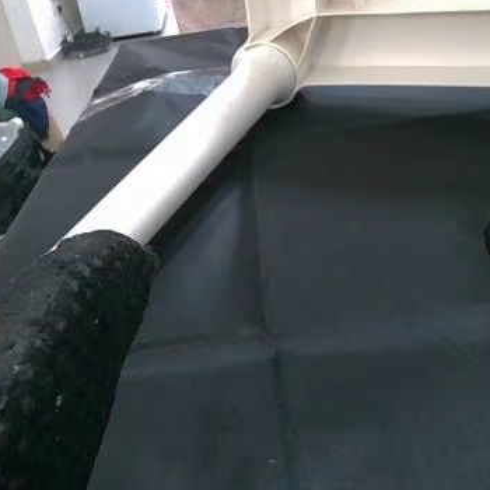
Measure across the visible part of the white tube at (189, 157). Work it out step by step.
True size ≈ 3.2 cm
Edges: (167, 136), (207, 174)
Apparent size = sqrt((207 - 167)^2 + (174 - 136)^2) = 55 px
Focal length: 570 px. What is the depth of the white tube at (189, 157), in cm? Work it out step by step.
Depth = focal length * true size / apparent size = 570 * 3.2 / 55 = 33.2 cm
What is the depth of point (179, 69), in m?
0.558
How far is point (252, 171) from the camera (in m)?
0.345
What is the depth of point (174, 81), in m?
0.512
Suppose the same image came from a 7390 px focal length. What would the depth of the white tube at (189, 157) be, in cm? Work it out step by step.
Depth = focal length * true size / apparent size = 7390 * 3.2 / 55 = 430.0 cm
